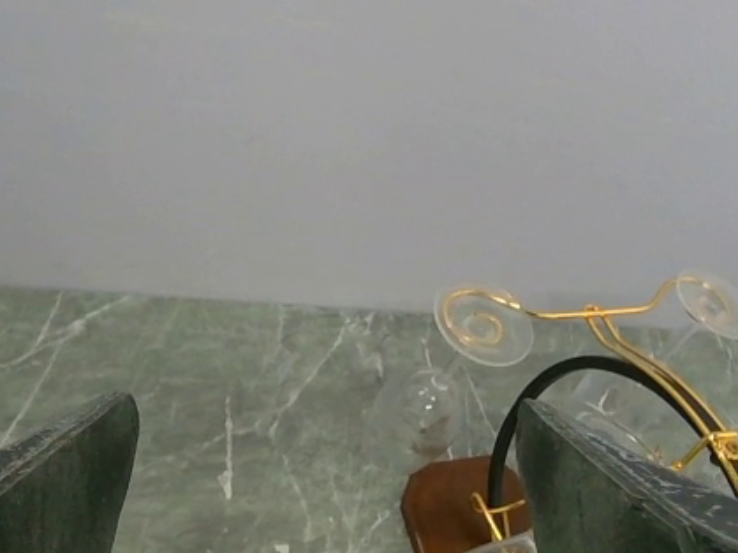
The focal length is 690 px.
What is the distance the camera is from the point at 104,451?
12.4 centimetres

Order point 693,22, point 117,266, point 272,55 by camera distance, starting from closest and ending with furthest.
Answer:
point 272,55 < point 693,22 < point 117,266

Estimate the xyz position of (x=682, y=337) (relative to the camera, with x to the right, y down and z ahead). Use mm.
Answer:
(408, 80, 915)

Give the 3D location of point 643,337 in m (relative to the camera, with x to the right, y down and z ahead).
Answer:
(0.349, 0.078, 0.891)

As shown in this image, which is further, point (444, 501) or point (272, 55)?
point (444, 501)

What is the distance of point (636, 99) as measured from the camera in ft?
2.017

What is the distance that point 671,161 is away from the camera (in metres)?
0.680

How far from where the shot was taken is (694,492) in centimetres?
9.4

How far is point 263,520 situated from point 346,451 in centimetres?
10.9

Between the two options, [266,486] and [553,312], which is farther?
[553,312]

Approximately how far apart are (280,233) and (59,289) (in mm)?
233

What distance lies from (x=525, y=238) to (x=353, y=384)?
0.774 feet

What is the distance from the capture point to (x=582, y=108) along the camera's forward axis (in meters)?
0.614

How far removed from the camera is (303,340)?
72.8 centimetres

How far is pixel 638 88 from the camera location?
1.990ft

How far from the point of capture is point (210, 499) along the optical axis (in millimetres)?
585

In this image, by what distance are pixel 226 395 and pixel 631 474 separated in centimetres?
59.1

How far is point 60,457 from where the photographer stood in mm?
105

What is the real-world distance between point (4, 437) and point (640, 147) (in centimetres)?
62.6

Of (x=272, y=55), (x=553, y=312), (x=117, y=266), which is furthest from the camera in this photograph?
(x=553, y=312)

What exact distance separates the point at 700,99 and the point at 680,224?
169mm

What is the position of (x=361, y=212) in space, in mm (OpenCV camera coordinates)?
(-8, -60, 667)
